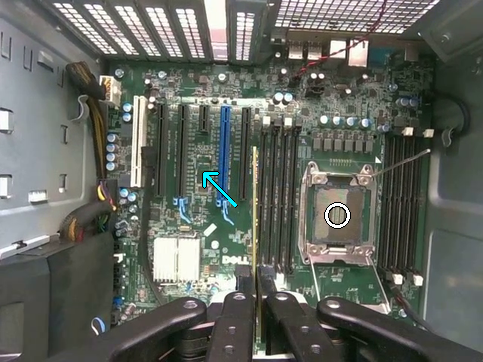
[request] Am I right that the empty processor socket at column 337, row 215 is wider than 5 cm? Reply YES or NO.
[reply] YES
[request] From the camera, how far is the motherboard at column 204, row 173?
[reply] Its depth is about 29.4 cm.
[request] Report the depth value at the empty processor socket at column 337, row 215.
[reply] 29.6 cm.
